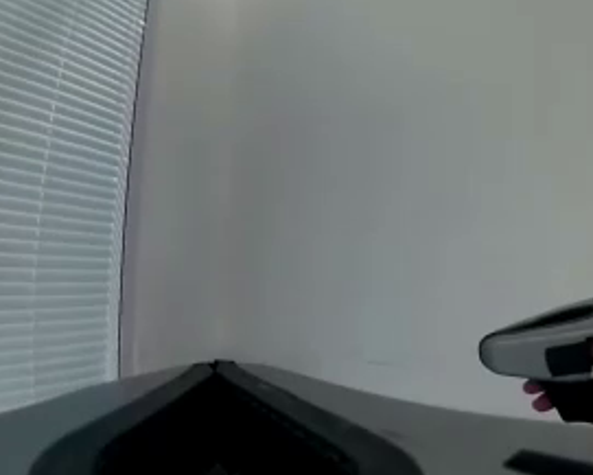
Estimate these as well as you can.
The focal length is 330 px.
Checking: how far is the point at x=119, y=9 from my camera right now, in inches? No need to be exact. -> approximately 21 inches
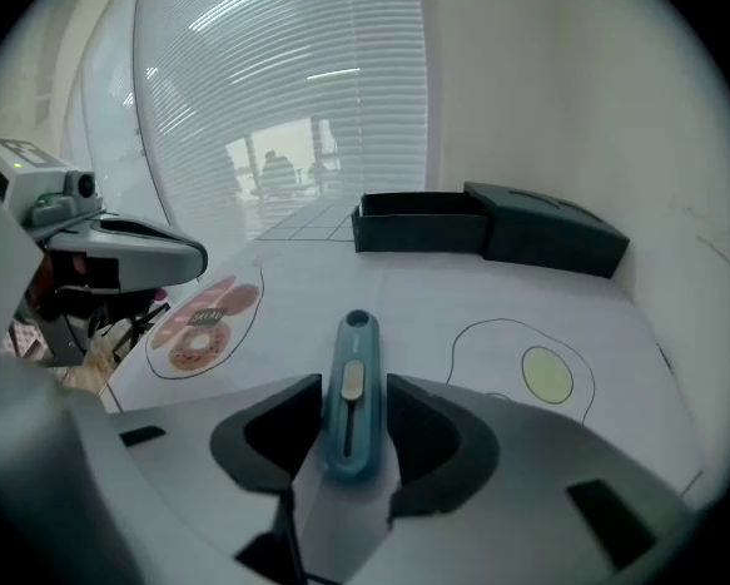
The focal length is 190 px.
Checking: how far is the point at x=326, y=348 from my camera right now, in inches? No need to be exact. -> approximately 5 inches
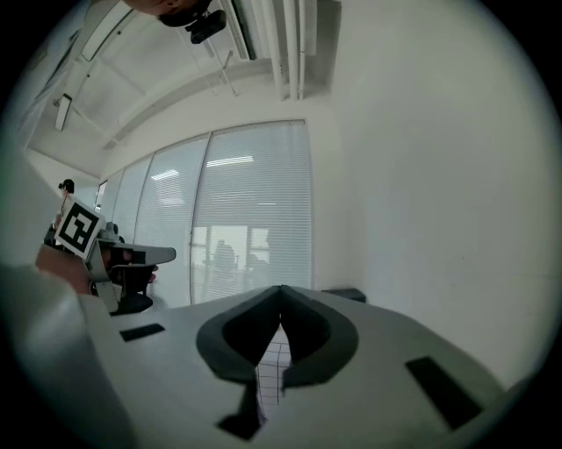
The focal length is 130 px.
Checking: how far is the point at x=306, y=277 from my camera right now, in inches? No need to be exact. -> approximately 37 inches
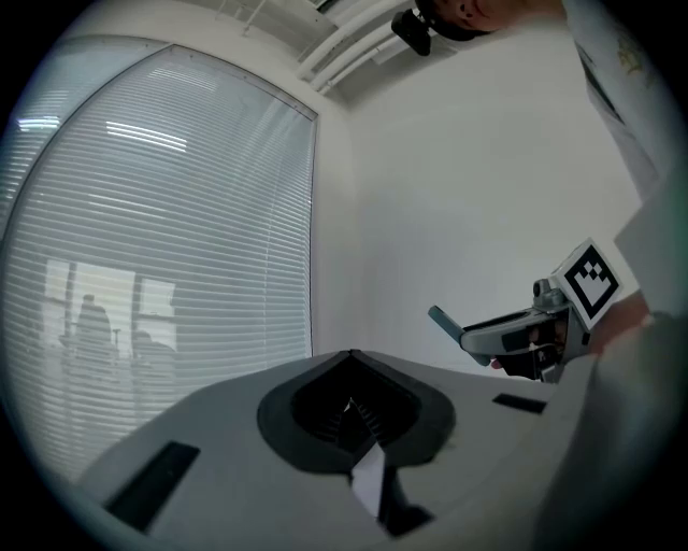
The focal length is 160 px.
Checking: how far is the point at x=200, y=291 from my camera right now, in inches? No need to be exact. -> approximately 13 inches
